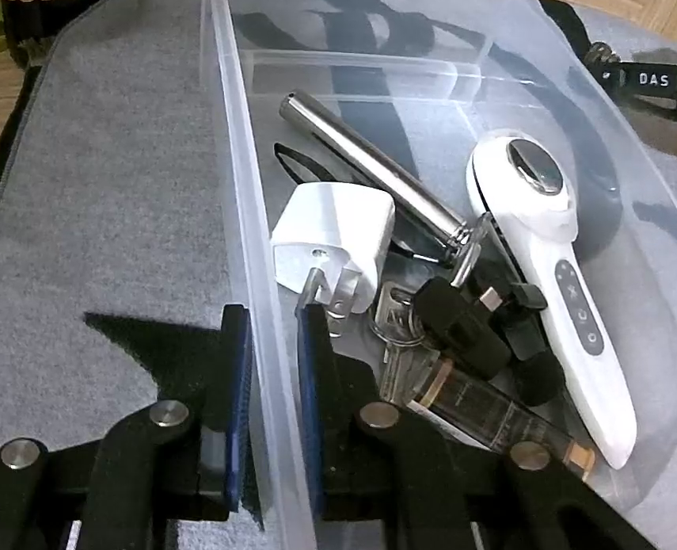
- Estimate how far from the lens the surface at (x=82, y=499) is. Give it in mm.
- It's 65 millimetres away.
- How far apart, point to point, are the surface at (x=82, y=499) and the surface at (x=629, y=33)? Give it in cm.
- Close to 54 centimetres.
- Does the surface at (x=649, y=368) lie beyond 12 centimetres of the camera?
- yes
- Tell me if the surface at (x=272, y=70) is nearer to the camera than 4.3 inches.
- no
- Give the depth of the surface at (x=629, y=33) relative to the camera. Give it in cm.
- Its depth is about 39 centimetres.
